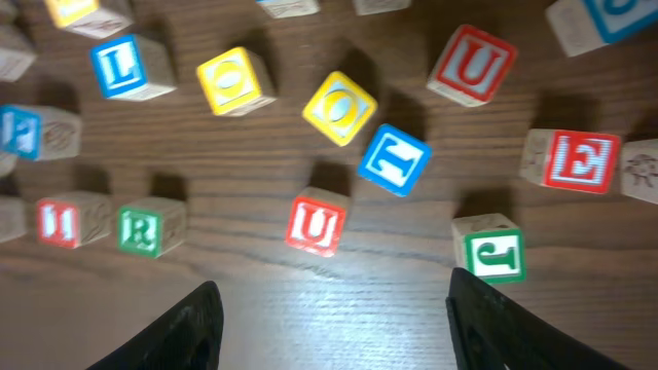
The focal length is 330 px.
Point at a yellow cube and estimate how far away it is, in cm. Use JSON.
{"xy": [339, 111], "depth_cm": 17.8}
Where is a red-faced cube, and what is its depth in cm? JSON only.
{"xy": [476, 61], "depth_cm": 16.3}
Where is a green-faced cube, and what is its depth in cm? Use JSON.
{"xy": [154, 216], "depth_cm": 20.8}
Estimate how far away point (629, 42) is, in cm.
17.7
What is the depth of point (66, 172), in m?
0.249
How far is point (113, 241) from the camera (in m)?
0.252
